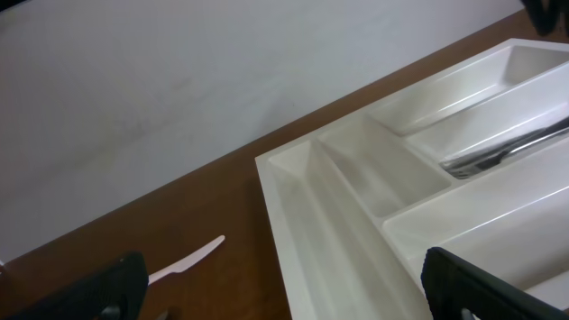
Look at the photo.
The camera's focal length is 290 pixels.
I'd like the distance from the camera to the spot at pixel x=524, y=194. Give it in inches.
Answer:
About 10.6 inches from the camera.
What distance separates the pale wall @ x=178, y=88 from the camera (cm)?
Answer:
The depth is 56.1 centimetres.
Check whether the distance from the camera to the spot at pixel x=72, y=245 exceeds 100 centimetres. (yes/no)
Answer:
no
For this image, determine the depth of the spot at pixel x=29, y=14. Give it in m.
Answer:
Depth: 0.472 metres.
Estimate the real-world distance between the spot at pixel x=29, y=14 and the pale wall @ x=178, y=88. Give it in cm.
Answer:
Straight line: 24.6 centimetres.
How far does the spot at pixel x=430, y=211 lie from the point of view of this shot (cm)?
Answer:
I'd say 26.1 centimetres.
